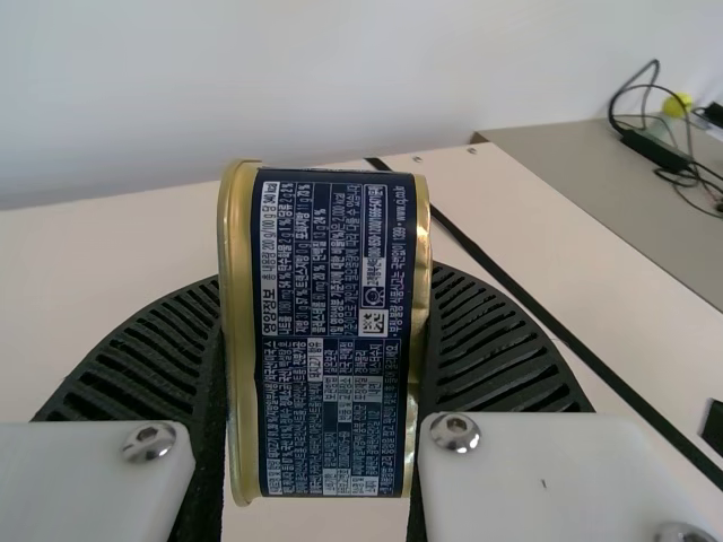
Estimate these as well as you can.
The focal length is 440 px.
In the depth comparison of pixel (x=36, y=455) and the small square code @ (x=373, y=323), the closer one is pixel (x=36, y=455).
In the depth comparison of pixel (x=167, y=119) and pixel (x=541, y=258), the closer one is pixel (x=167, y=119).
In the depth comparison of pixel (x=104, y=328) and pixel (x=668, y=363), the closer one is pixel (x=104, y=328).
